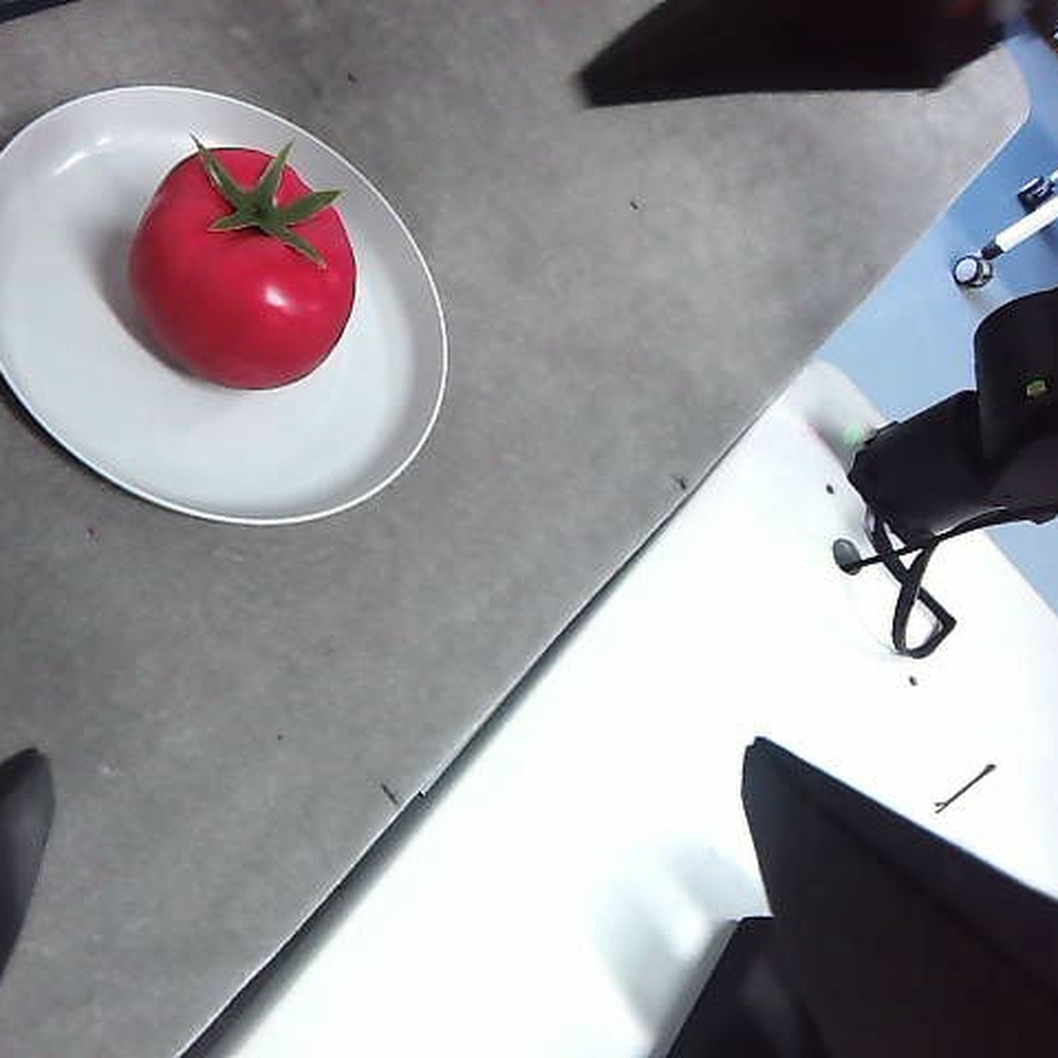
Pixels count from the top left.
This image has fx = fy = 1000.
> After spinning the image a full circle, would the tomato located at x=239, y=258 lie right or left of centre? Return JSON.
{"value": "left"}
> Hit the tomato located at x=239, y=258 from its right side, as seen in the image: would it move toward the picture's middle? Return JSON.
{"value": "no"}
